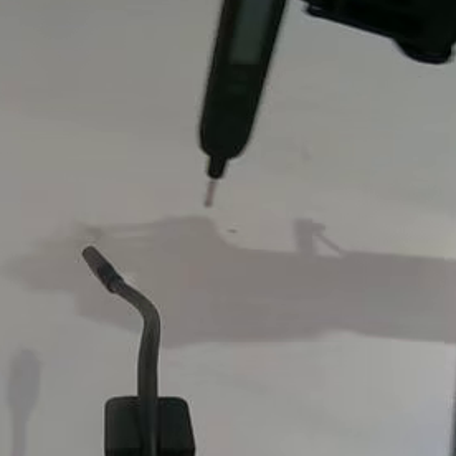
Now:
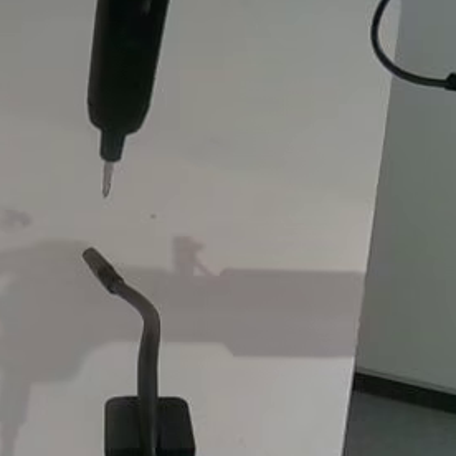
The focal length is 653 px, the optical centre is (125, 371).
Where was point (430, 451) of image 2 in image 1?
out of view
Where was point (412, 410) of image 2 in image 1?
out of view
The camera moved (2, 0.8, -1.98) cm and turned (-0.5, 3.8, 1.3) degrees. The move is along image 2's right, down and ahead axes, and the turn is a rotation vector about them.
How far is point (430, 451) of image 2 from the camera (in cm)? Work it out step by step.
In image 1: out of view, so can't triangulate
Depth ≈ 127.5 cm
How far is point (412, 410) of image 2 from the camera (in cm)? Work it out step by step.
In image 1: out of view, so can't triangulate
Depth ≈ 133.6 cm
